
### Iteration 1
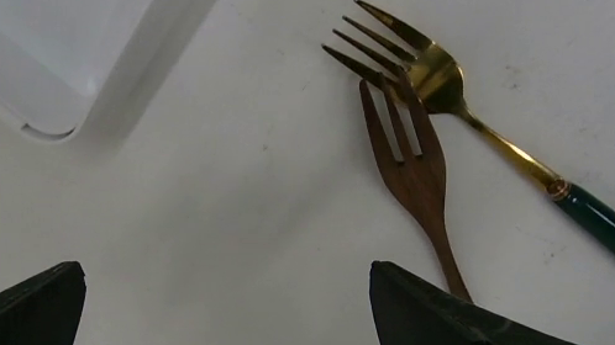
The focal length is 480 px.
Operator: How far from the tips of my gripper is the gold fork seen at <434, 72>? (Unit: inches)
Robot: 4.2 in
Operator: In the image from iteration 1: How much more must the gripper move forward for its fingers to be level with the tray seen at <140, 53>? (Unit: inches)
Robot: 3.6 in

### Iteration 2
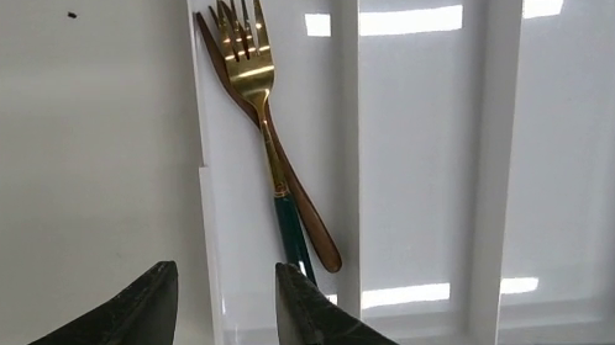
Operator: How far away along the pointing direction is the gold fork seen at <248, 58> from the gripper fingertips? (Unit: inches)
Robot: 5.6 in
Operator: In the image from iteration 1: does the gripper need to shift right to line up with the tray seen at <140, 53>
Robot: No

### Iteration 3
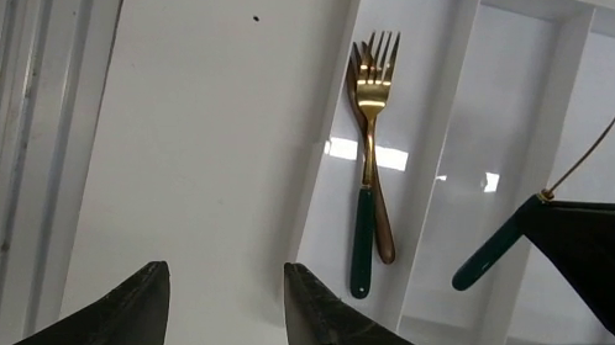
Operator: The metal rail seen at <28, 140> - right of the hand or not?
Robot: No
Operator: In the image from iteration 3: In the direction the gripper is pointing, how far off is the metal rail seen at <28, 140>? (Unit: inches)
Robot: 7.9 in

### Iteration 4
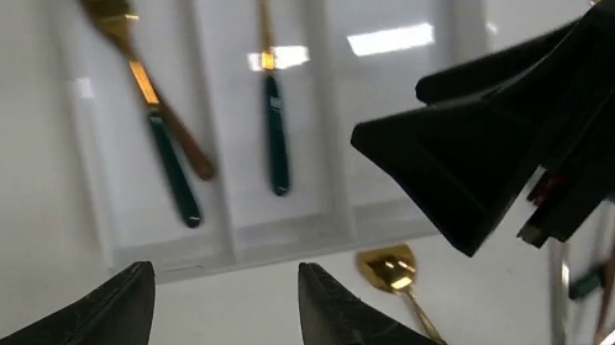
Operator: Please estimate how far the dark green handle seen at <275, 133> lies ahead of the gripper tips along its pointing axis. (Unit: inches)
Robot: 6.9 in
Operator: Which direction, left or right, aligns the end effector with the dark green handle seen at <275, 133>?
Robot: Right

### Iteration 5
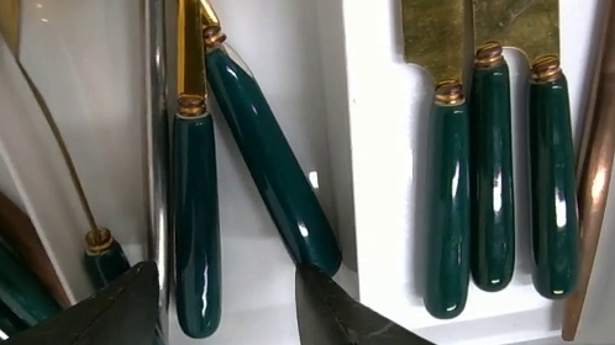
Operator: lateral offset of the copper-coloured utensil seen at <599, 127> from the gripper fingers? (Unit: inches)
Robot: Right: 4.4 in
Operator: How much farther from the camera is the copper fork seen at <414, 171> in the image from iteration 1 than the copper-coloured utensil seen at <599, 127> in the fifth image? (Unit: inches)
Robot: 1.9 in
